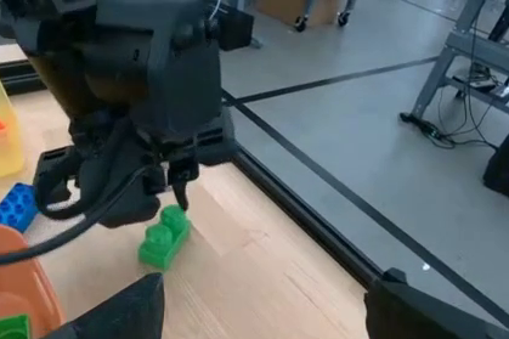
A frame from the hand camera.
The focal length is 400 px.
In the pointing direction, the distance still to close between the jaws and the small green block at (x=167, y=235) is 26 centimeters.
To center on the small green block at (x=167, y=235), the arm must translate left.
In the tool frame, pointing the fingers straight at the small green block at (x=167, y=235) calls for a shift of 7 centimeters to the left and 9 centimeters down.
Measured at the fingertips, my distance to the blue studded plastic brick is 37 centimeters.
